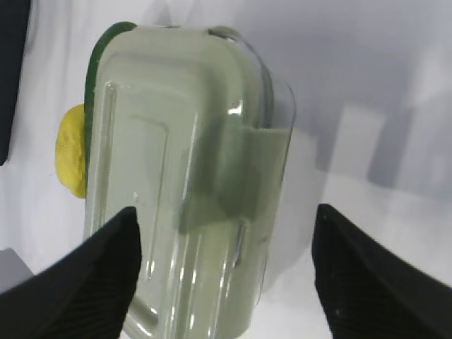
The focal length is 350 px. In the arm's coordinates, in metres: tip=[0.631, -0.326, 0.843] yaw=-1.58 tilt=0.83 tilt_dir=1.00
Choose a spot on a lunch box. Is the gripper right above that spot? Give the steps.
Lunch box: pixel (187, 177)
Going straight down, the gripper lands at: (246, 223)
Error right in the picture ≈ -0.017 m
Error up in the picture ≈ 0.017 m
Picture right, in the arm's axes = (cos(yaw), sin(yaw)) = (cos(-1.58), sin(-1.58)) = (-0.009, -1.000)
Picture up, in the arm's axes = (-sin(yaw), cos(yaw)) = (1.000, -0.009)
Move = error right * picture right + error up * picture up = -0.017 * (-0.009, -1.000) + 0.017 * (1.000, -0.009) = (0.017, 0.017) m
Goal = tip + move = (0.631, -0.326) + (0.017, 0.017) = (0.648, -0.309) m
Length of the move = sqrt(0.017^2 + 0.017^2) = 0.024 m
Lined up (within 0.02 m)? 0.024 >= 0.02, so no
